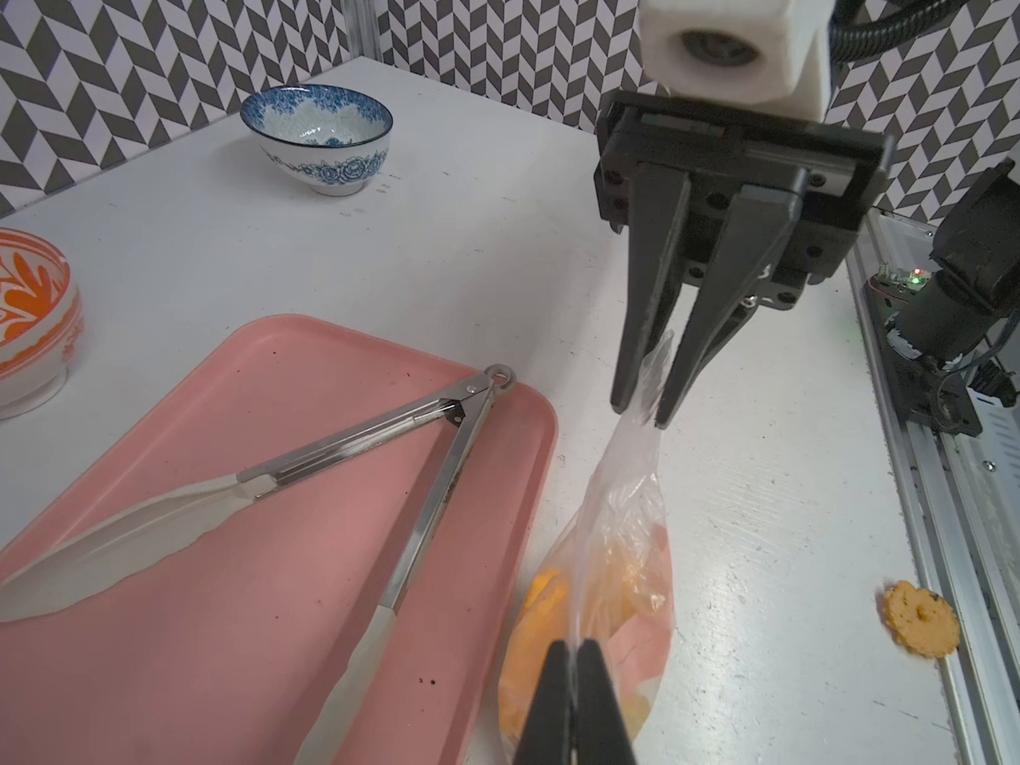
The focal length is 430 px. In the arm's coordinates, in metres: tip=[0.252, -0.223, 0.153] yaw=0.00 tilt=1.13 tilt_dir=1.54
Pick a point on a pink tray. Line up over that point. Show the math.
Pink tray: at (192, 667)
Going straight down, the gripper lands at: (534, 712)
Error right in the image ~ -0.162 m
Error up in the image ~ 0.015 m
Image right, in the arm's axes = (cos(yaw), sin(yaw)) = (cos(0.00), sin(0.00)) = (1.000, 0.000)
Image up, in the arm's axes = (-sin(yaw), cos(yaw)) = (0.000, 1.000)
Move = error right * image right + error up * image up = -0.162 * (1.000, 0.000) + 0.015 * (0.000, 1.000) = (-0.162, 0.015) m
New position = tip + move = (0.252, -0.223) + (-0.162, 0.015) = (0.090, -0.208) m
Length of the move = sqrt((-0.162)**2 + 0.015**2) = 0.163 m
Lined up before the move (within 0.02 m)? 0.163 >= 0.02, so no
